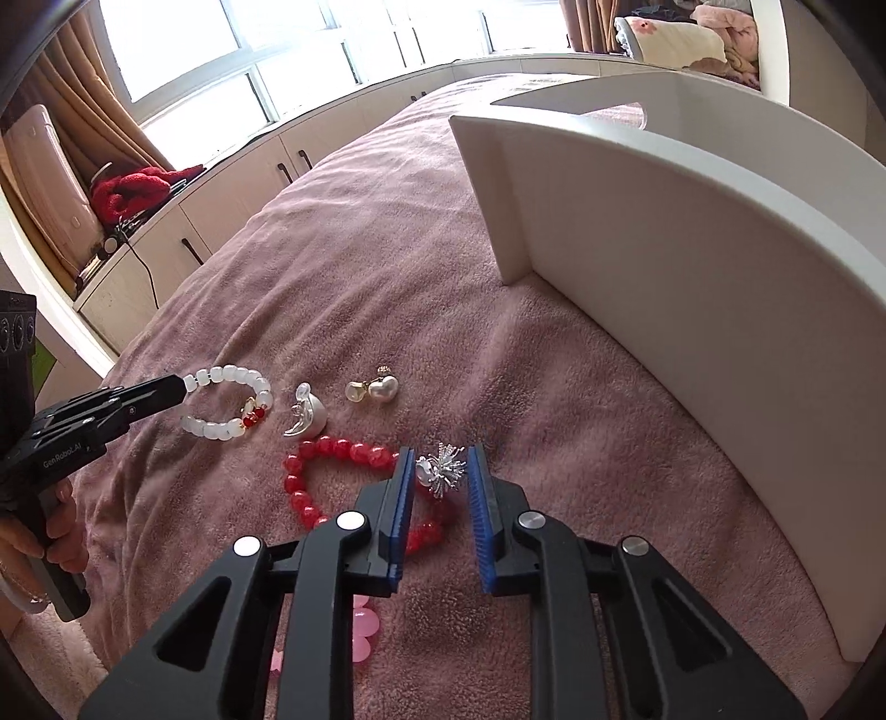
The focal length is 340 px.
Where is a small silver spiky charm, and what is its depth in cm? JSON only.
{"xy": [441, 473], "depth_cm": 12.4}
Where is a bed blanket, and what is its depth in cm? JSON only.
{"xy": [367, 266], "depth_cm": 21.2}
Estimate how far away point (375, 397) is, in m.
0.154
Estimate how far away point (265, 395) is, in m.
0.173
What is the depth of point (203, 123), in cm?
90.6
